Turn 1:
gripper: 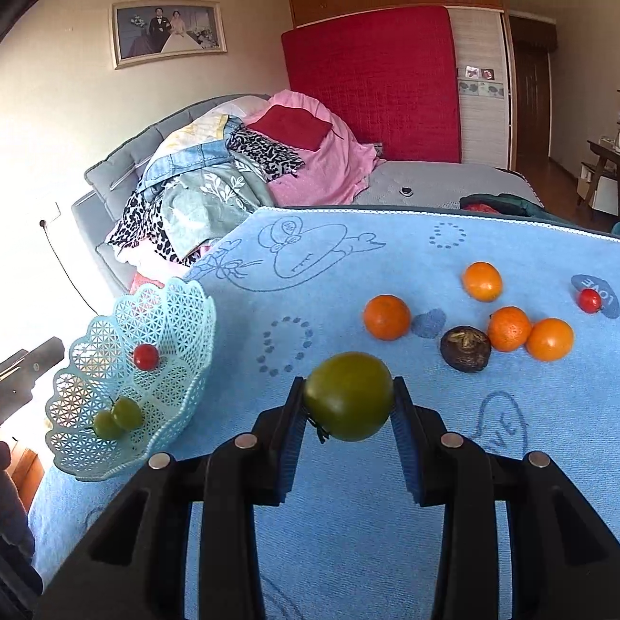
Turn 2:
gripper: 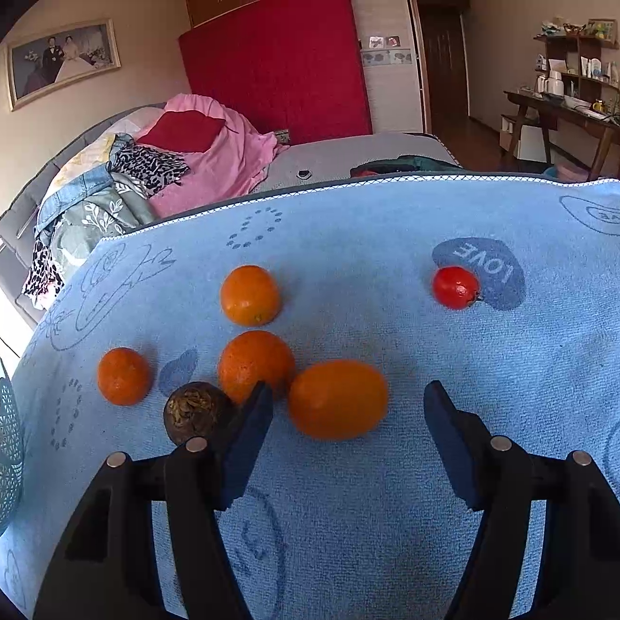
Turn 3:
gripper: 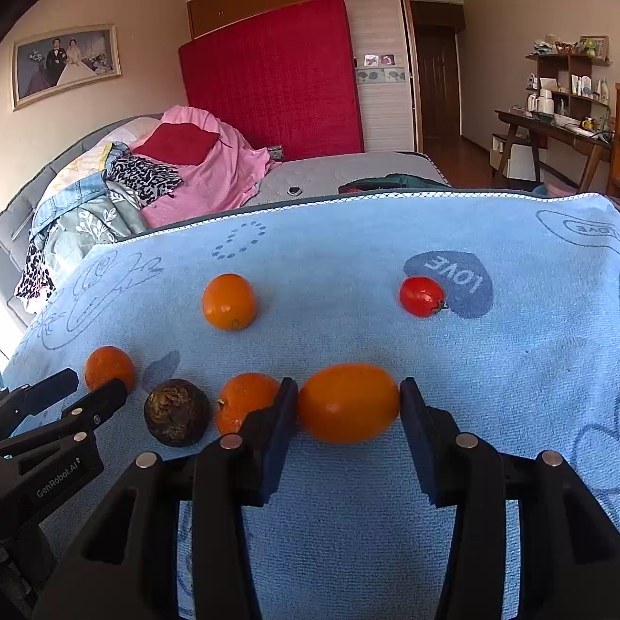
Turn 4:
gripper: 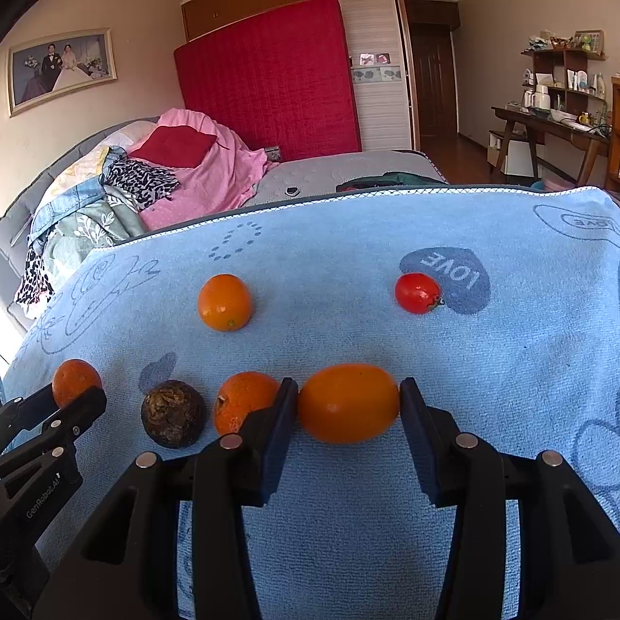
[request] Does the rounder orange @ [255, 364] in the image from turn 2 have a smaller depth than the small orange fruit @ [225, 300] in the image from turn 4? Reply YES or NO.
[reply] YES
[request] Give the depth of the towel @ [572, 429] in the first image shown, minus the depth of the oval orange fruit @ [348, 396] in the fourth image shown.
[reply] 5.0 centimetres
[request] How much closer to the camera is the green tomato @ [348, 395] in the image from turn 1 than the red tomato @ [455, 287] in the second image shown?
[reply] 5.7 centimetres
